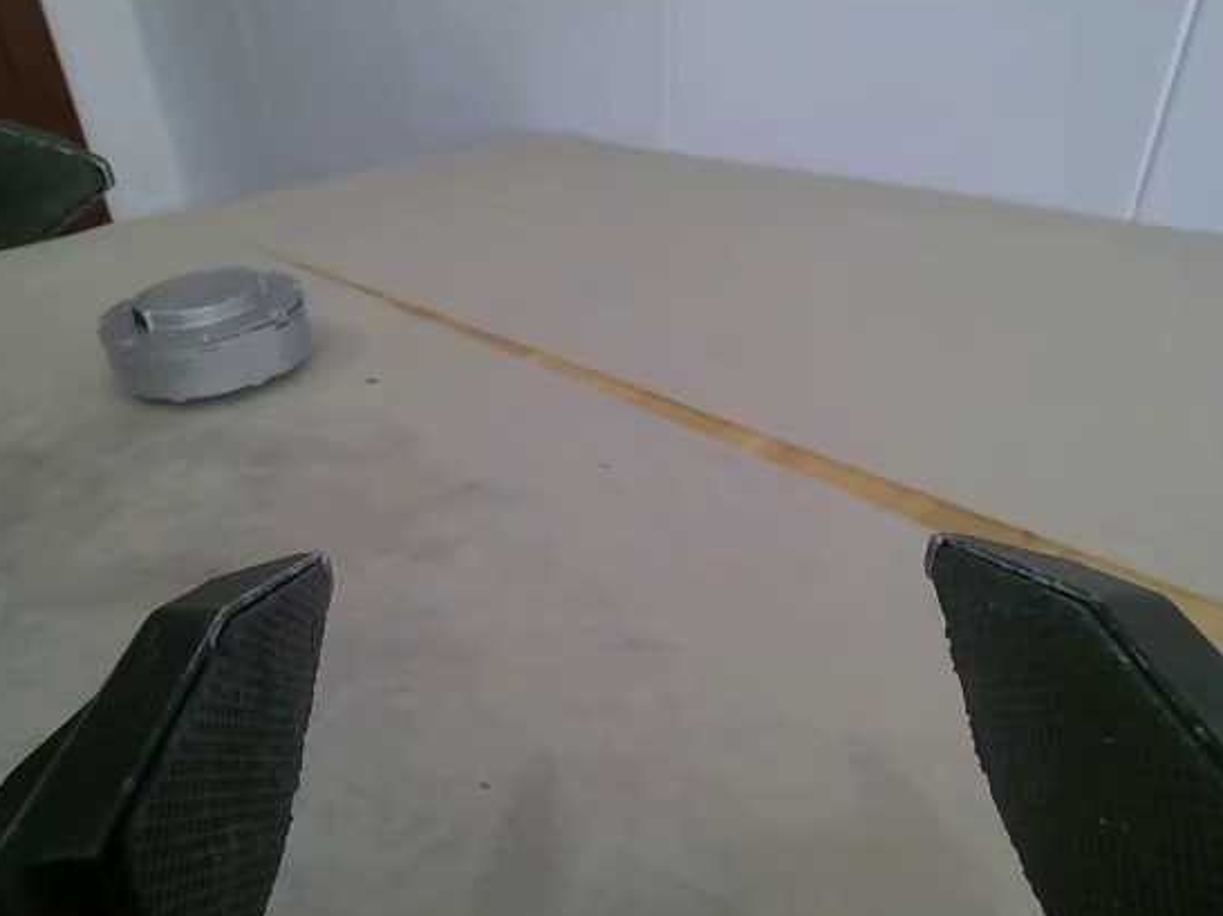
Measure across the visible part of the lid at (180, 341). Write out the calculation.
Real span: about 8.0 cm
Endpoints: (110, 362), (306, 306)
Span in pixels = sqrt((306 - 110)^2 + (362 - 306)^2) = 204 px
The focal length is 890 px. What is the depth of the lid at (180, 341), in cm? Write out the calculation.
Distance from the camera = focal length * real span / span in pixels = 890 * 8.0 / 204 = 34.9 cm
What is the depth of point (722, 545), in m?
0.242
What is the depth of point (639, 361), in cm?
35.5
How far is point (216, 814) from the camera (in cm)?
7.0
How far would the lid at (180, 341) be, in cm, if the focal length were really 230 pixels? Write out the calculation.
Distance from the camera = focal length * real span / span in pixels = 230 * 8.0 / 204 = 9.0 cm
